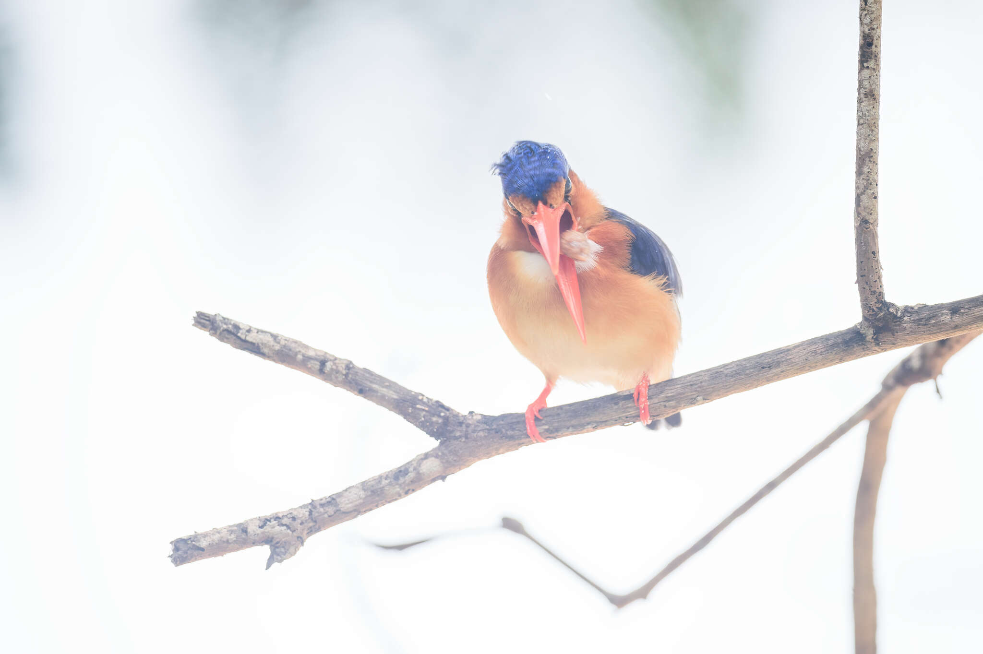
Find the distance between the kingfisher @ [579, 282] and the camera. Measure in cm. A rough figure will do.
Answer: 23cm
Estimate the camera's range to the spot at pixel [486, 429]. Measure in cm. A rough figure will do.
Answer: 23cm
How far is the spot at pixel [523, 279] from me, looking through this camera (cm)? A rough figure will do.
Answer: 24cm
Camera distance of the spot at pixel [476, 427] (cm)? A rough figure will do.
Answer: 23cm
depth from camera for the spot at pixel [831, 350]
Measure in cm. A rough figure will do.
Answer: 20cm
